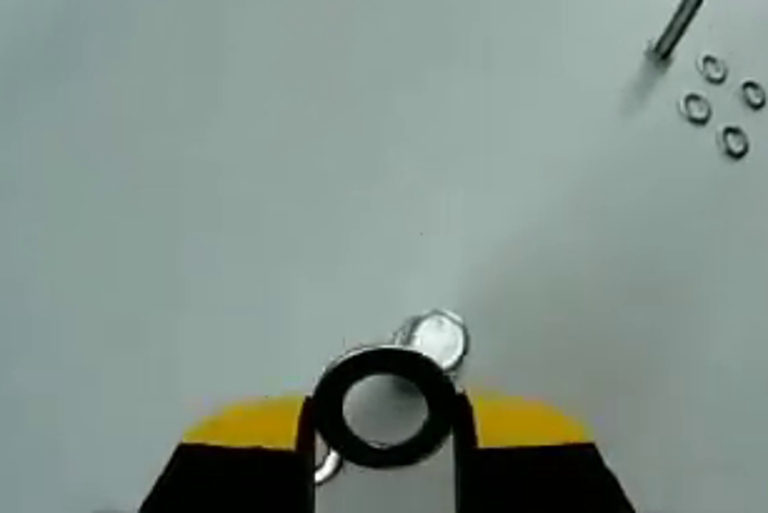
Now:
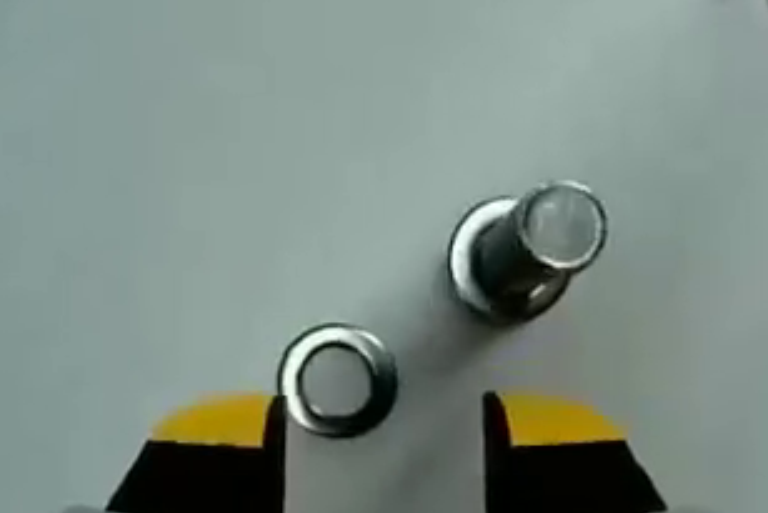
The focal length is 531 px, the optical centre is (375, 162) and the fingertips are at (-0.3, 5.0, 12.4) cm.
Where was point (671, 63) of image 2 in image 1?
[580, 177]
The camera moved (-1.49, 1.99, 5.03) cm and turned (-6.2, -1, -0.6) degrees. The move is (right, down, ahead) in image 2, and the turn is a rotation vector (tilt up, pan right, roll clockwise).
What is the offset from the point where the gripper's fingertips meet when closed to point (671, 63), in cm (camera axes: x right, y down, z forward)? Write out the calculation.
Same point in image 1: (580, 177)
Lens distortion: too large to triangulate
Depth ≈ 17.6 cm
Right of the camera ≈ 11.2 cm
Down from the camera ≈ -3.7 cm
Offset = (right, down, depth) − fingertips = (11.2, -3.7, 17.6) − (-0.3, 5.0, 12.4) = (11.5, -8.7, 5.2) cm
Would the fingertips close on that exact spot? no
